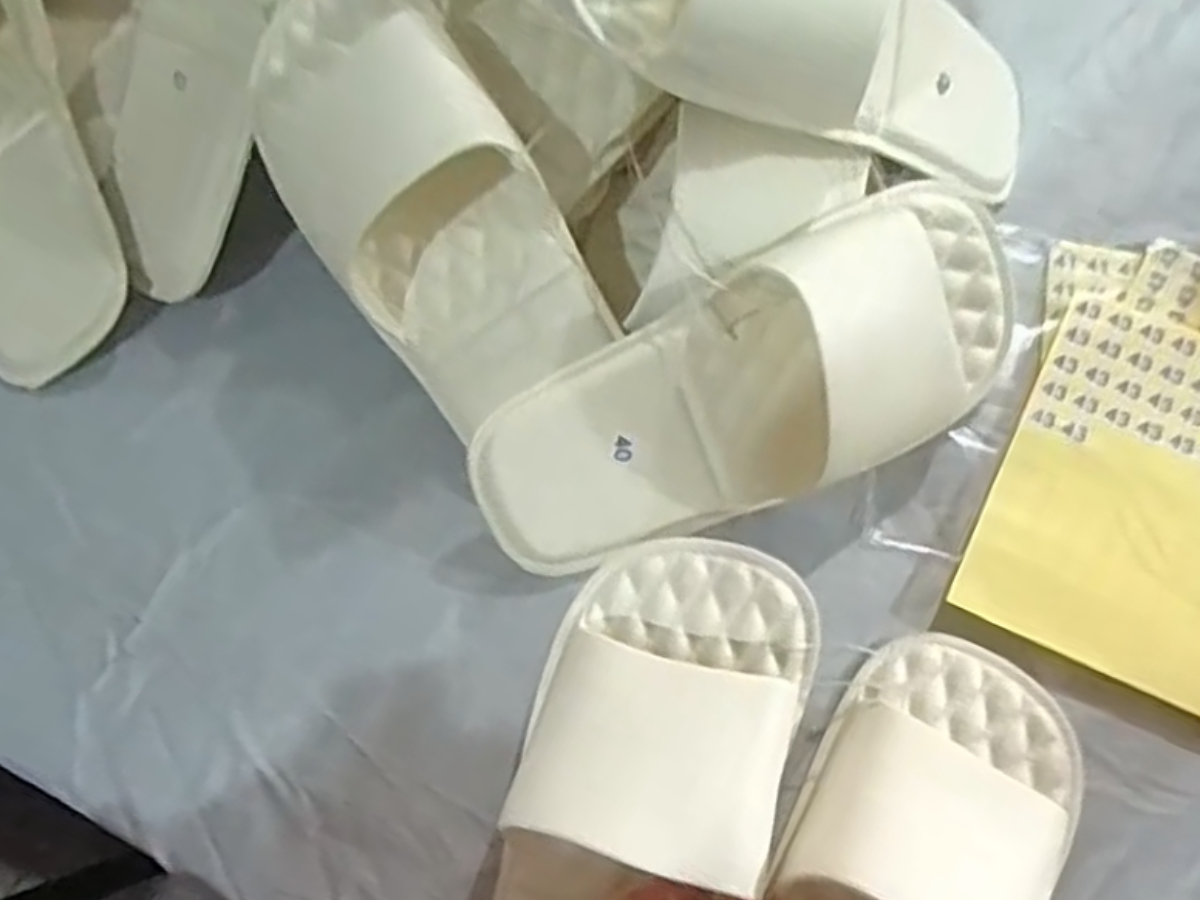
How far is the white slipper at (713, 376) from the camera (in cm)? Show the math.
Opposite edges: (485, 521), (1003, 262)
Real size parallel to the image plane ≈ 22.4 cm
Size in pixels = √((1003 − 485)² + (521 − 262)²) = 579 px
Focal length ≈ 950 px
Distance = focal length × real size ÷ size in pixels = 950 × 22.4 ÷ 579 = 36.8 cm
